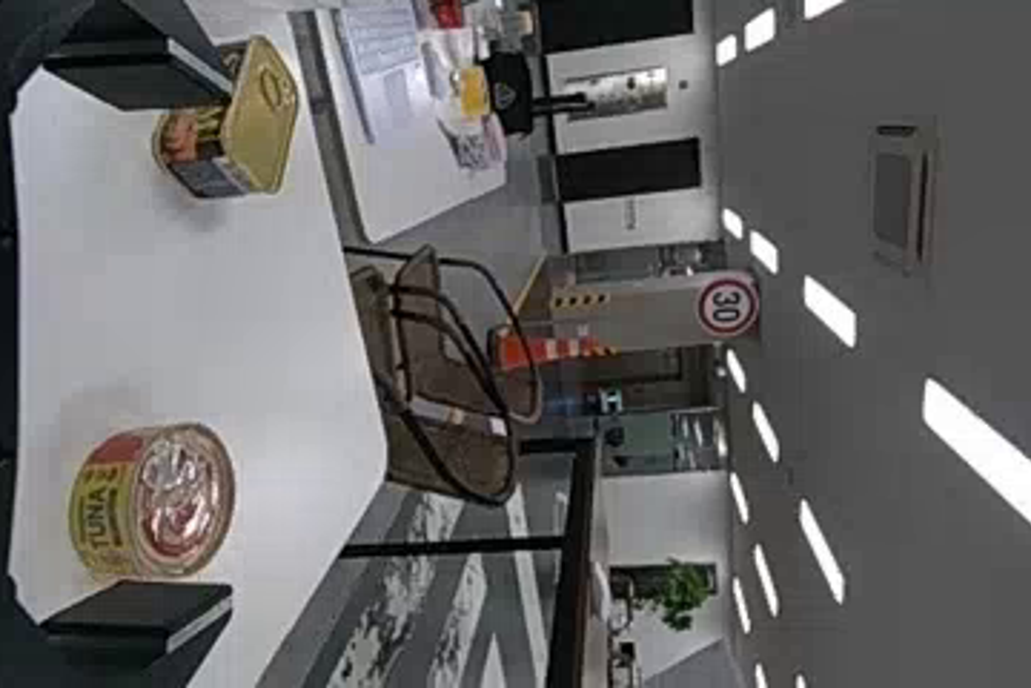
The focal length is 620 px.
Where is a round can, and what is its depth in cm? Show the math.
Position in the image: (153, 494)
Endpoints: (73, 500), (233, 500)
Apparent span = 233 - 73 = 160 px
Real span ≈ 7.7 cm
Depth = focal length * real span / apparent span = 620 * 7.7 / 160 = 29.8 cm
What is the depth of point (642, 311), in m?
6.49
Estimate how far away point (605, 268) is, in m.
9.09
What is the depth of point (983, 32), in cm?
270.2
